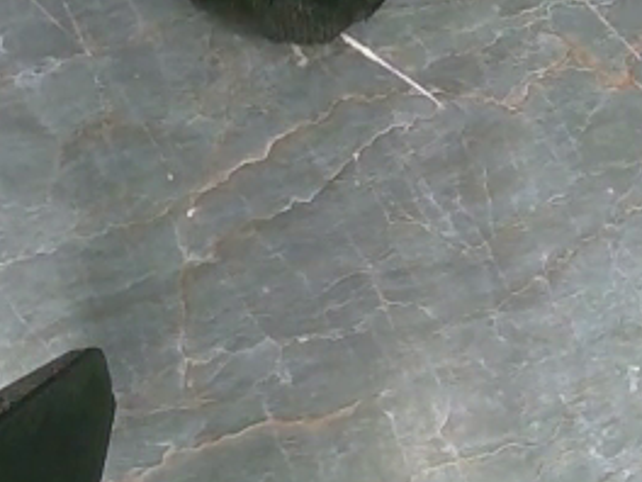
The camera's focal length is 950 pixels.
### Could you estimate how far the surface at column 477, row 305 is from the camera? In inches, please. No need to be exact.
roughly 14 in

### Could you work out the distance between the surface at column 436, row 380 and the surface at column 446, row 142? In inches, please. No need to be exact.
roughly 4 in

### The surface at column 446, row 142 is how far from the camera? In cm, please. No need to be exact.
roughly 36 cm

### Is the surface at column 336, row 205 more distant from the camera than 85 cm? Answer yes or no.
no

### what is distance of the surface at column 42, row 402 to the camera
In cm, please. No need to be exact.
roughly 12 cm

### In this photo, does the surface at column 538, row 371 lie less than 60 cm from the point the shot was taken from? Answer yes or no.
yes

